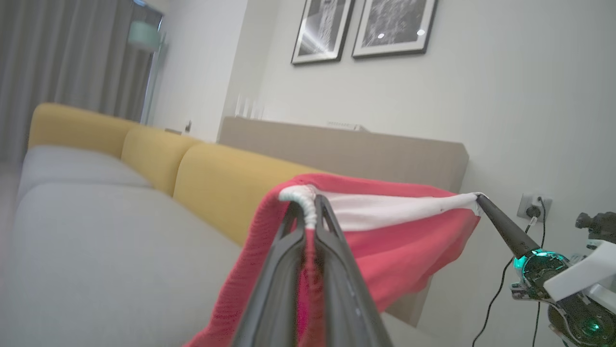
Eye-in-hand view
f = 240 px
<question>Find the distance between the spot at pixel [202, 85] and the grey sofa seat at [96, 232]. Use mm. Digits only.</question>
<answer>1617</answer>
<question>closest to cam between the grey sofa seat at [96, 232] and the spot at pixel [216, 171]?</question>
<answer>grey sofa seat at [96, 232]</answer>
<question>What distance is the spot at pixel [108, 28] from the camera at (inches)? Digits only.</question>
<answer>95.2</answer>
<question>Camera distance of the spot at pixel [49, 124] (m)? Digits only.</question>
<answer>1.733</answer>
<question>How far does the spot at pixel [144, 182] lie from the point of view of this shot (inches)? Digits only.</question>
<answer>54.7</answer>
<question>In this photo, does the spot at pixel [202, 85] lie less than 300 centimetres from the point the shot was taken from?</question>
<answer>Yes</answer>
